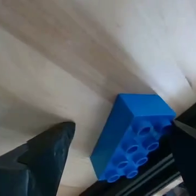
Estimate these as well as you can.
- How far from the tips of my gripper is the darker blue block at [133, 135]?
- 0.01 m in a straight line.
